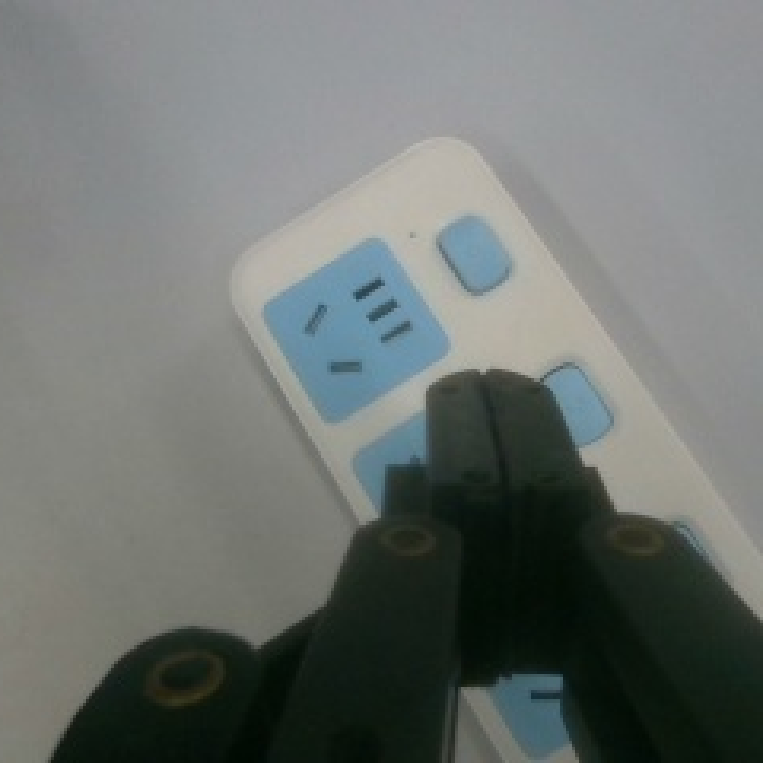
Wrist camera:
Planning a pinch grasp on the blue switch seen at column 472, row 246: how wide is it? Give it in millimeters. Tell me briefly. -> Probably around 13 mm.
